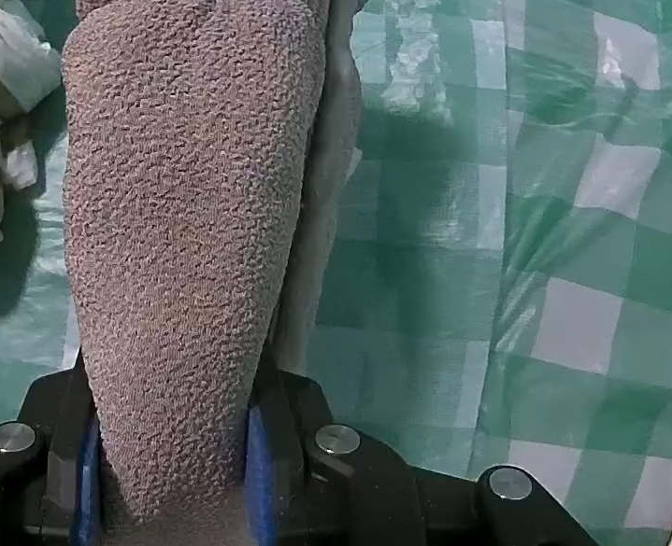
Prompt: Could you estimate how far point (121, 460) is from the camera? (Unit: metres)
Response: 0.084 m

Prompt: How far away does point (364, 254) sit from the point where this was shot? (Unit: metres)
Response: 0.198 m

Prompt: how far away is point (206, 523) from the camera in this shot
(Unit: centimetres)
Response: 9.0 cm

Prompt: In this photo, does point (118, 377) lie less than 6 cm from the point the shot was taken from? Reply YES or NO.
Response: NO

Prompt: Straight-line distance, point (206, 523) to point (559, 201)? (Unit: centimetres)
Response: 16.8 cm

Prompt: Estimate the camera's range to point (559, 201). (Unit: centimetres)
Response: 20.4 cm

